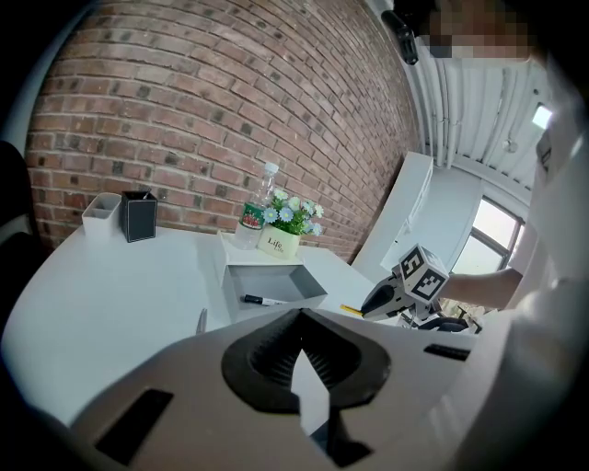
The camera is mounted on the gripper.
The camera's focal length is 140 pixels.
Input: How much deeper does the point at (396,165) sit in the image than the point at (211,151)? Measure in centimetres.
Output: 76.2cm
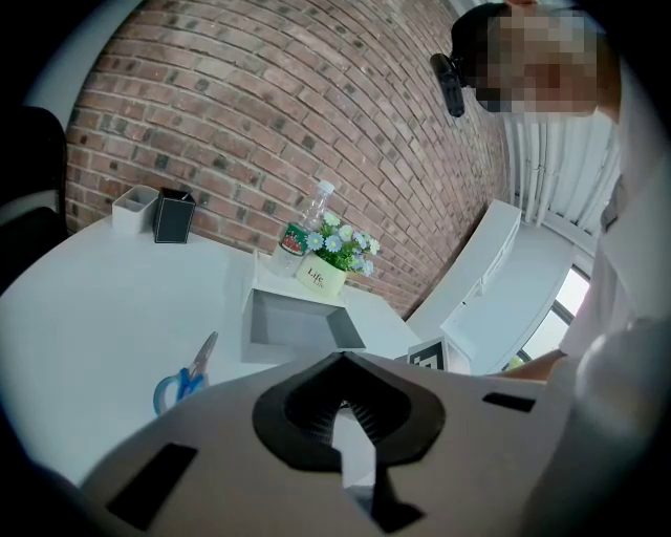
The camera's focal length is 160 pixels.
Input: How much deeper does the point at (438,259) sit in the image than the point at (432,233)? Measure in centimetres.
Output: 21.0cm
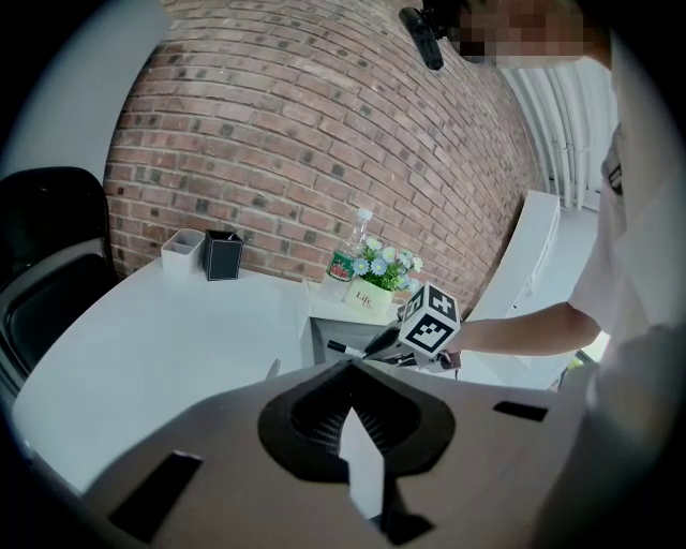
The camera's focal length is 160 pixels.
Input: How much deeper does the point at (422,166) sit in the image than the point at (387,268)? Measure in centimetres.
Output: 18.8cm
